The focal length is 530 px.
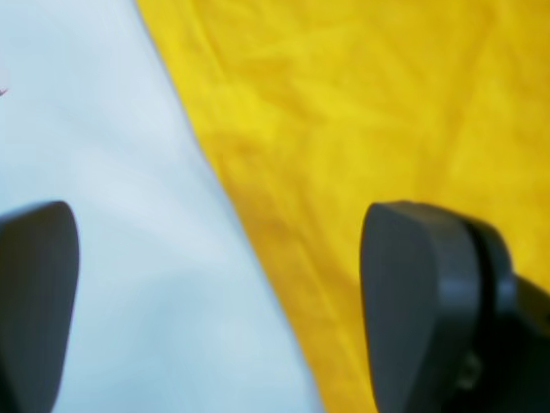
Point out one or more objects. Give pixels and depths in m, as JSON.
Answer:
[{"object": "t-shirt", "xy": [525, 57], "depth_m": 0.169}, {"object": "table", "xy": [144, 204], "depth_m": 0.228}]

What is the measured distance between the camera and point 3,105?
25.5 centimetres

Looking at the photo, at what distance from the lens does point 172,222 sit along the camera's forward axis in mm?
223

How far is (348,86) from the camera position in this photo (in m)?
0.191

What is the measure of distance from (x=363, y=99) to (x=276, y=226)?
2.16 inches

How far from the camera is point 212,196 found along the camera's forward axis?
215 millimetres

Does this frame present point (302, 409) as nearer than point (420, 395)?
No

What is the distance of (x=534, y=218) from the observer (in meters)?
0.170

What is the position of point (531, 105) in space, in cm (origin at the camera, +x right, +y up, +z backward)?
(7.6, 2.9, -16.9)

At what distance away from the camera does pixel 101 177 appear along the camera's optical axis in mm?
236

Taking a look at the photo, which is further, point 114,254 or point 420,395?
point 114,254

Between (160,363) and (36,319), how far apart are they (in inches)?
5.96

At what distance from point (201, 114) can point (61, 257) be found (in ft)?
0.396

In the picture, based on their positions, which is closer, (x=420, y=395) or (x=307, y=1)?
(x=420, y=395)

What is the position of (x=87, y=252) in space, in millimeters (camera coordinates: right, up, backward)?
(-89, -22, -243)

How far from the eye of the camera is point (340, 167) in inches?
7.62

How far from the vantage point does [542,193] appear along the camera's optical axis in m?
0.169

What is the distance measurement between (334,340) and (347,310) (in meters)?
0.013
